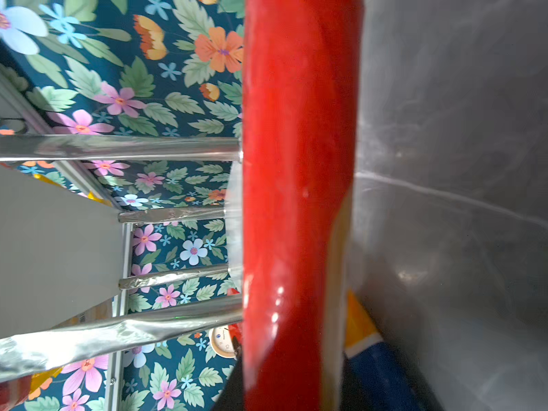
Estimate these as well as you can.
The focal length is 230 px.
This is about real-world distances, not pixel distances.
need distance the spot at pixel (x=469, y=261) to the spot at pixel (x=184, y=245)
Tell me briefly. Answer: Somewhere around 86.8 cm.
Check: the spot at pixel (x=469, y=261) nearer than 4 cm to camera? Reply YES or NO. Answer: NO
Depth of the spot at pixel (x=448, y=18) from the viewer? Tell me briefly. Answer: The depth is 9.1 cm.
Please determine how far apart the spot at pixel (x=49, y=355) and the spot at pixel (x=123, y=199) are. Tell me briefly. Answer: About 62.0 cm.
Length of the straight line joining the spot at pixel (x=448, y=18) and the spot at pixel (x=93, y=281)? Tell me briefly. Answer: About 63.2 cm, straight-line.
